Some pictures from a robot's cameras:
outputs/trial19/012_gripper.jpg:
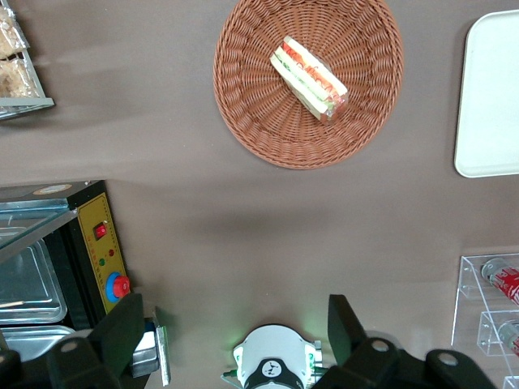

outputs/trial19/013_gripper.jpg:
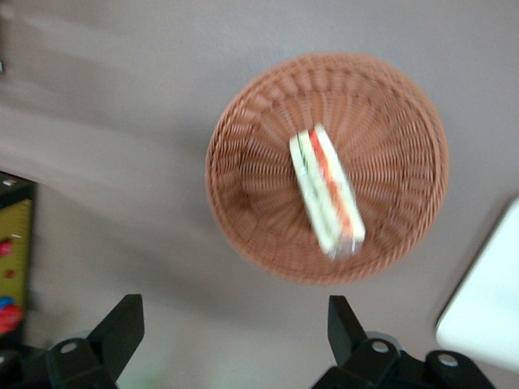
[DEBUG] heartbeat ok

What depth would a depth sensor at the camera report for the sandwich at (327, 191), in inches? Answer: about 13.8 in
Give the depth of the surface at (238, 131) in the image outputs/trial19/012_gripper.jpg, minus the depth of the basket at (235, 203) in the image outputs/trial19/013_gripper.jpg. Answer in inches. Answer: 3.5 in
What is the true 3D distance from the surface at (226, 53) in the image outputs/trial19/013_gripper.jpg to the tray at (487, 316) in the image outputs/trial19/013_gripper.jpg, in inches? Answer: about 21.7 in
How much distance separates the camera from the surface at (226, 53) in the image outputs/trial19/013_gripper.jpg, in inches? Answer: about 15.7 in
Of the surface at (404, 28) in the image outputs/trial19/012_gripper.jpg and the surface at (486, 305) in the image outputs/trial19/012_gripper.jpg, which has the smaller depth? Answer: the surface at (404, 28) in the image outputs/trial19/012_gripper.jpg
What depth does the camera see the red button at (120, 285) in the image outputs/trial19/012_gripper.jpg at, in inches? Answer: about 24.1 in
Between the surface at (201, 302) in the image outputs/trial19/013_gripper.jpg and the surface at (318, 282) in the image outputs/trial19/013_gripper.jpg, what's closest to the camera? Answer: the surface at (318, 282) in the image outputs/trial19/013_gripper.jpg
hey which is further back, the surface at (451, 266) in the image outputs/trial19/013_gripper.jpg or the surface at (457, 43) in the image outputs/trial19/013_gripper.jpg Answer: the surface at (451, 266) in the image outputs/trial19/013_gripper.jpg
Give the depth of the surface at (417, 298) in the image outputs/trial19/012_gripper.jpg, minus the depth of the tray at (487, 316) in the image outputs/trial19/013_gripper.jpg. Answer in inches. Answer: 7.1 in
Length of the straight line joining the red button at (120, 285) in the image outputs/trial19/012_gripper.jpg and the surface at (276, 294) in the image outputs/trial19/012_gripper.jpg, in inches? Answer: about 12.5 in
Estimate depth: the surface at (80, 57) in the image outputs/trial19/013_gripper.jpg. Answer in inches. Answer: about 16.3 in
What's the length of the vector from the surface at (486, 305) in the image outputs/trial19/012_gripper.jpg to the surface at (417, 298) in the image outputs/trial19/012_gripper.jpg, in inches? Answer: about 5.6 in
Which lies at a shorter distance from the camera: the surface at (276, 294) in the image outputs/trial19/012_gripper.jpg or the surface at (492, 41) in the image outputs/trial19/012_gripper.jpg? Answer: the surface at (492, 41) in the image outputs/trial19/012_gripper.jpg
